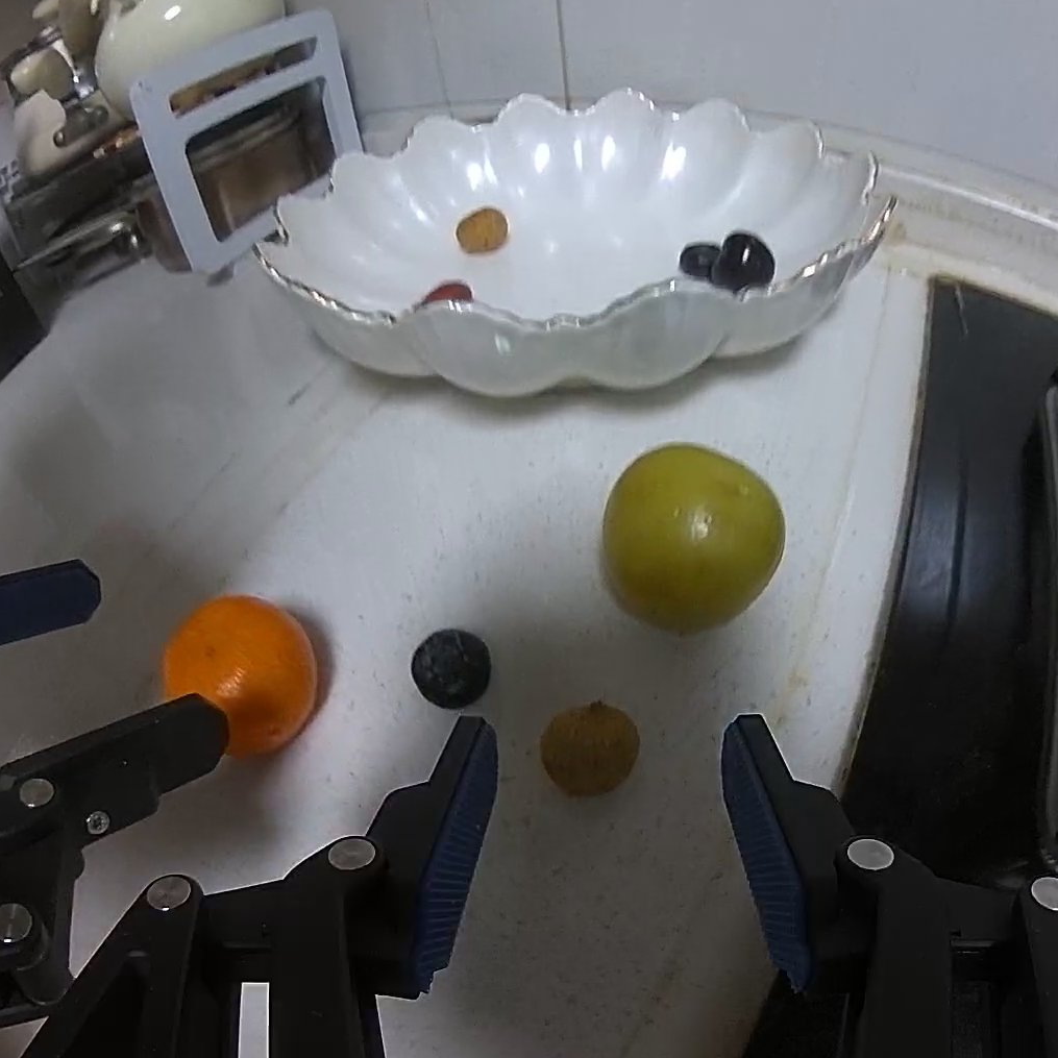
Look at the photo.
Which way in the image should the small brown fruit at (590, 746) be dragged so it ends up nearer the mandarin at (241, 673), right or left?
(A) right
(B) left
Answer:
(B) left
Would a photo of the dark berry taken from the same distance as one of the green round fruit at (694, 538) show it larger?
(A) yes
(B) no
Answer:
(B) no
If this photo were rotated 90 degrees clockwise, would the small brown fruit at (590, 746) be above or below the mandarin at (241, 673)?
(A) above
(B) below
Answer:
(B) below
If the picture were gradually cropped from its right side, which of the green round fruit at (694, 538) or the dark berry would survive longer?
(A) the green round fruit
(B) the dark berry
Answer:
(B) the dark berry
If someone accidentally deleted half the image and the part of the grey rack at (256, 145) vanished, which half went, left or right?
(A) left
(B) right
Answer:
(A) left
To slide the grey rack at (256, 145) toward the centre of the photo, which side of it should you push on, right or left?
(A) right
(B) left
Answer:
(B) left
